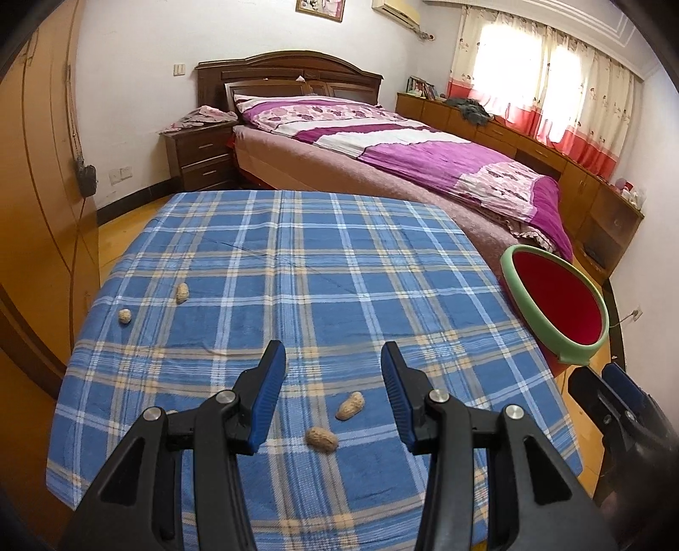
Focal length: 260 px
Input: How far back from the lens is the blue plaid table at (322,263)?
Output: The depth is 33.2 cm.
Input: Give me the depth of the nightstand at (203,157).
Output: Depth: 138.8 cm.
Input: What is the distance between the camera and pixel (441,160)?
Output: 104.5 cm from the camera.
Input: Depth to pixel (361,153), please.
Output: Approximately 101.7 cm.
